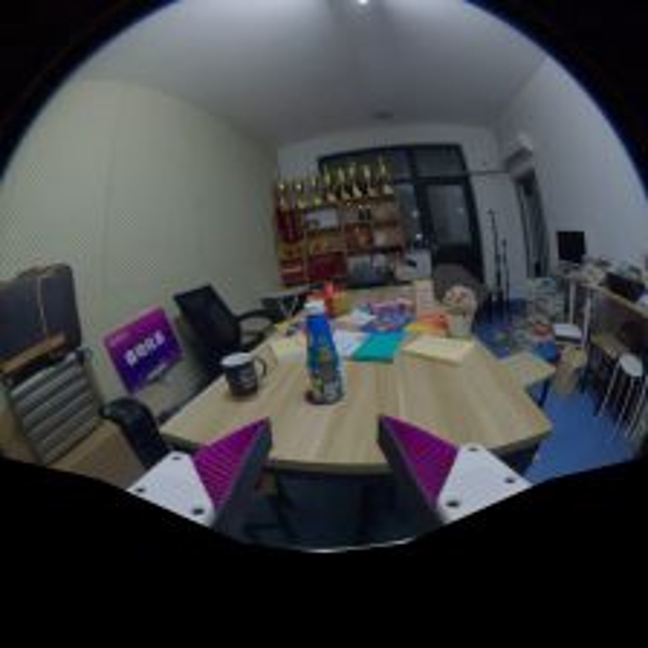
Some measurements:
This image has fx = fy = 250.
Prompt: Measure how far the spot at pixel column 261, row 253 and the spot at pixel column 435, row 195 are from each other. (in mm) Leave out the unit.
Response: 2738

Prompt: Can you tell if the dark mug is more than 840 mm away from the camera? Return a boolean.
Response: false

Prompt: Does the spot at pixel column 415, row 446 fall at a range of less than 260 mm from the camera? Return a boolean.
Response: true

Prompt: Depth-wise, which is further back, the purple sign or the spot at pixel column 279, row 415?
Response: purple sign

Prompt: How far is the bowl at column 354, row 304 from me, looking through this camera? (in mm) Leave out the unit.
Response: not in frame

